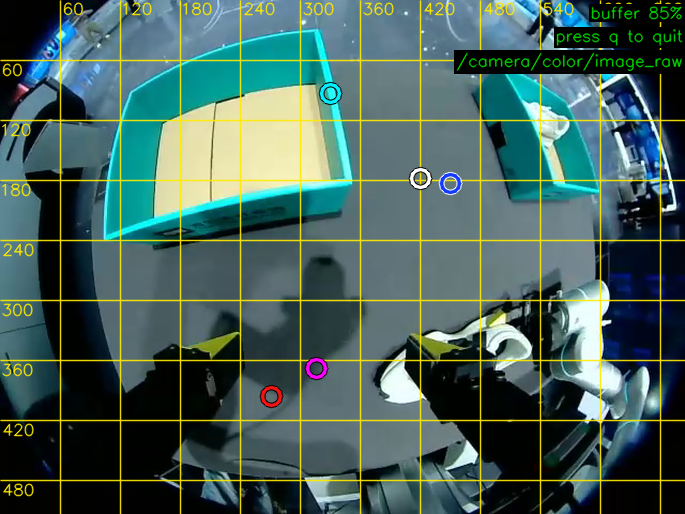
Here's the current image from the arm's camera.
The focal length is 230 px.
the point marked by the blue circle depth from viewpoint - 38.2 centimetres
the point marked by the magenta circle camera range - 36.6 centimetres
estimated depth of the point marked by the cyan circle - 23.0 centimetres
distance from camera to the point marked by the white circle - 37.8 centimetres
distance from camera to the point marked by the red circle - 36.0 centimetres
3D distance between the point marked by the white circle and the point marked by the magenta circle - 39.1 centimetres
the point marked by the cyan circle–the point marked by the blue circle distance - 28.2 centimetres
